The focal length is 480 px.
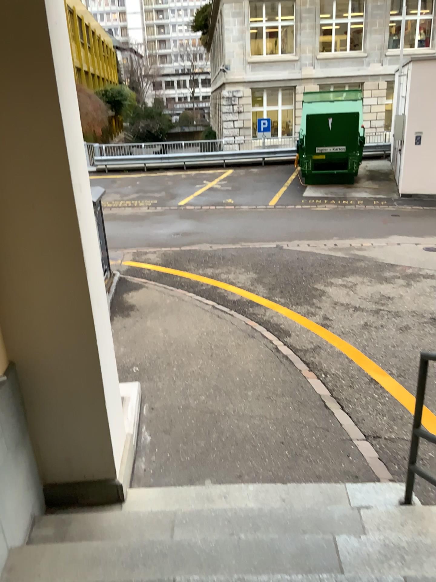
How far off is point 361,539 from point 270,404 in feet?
5.51

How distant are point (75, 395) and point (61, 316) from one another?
48 centimetres

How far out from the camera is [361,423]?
11.9 feet

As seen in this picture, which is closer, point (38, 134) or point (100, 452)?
point (38, 134)

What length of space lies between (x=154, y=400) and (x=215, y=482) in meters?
1.22

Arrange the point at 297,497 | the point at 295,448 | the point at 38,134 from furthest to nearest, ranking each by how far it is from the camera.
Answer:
the point at 295,448 → the point at 297,497 → the point at 38,134

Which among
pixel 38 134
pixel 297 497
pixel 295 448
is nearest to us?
pixel 38 134

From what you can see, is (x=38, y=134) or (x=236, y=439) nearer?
(x=38, y=134)

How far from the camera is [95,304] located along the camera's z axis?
253cm

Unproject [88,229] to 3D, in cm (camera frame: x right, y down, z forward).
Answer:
(-66, -28, 250)

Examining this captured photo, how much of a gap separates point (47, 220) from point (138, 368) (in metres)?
2.50

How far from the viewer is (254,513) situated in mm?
2523

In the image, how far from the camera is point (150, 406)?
399 centimetres

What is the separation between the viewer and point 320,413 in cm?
376

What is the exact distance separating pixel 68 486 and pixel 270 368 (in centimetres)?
216

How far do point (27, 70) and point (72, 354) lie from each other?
139cm

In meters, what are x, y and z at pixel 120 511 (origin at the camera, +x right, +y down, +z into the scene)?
(-0.52, 1.22, 2.61)

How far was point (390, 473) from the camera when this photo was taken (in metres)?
3.14

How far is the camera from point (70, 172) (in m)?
2.34

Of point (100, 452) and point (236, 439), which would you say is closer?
point (100, 452)

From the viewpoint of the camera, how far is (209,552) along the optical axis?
7.13 ft

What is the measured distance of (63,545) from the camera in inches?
89.1

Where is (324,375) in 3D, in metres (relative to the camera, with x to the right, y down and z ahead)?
(0.96, 0.81, 4.33)
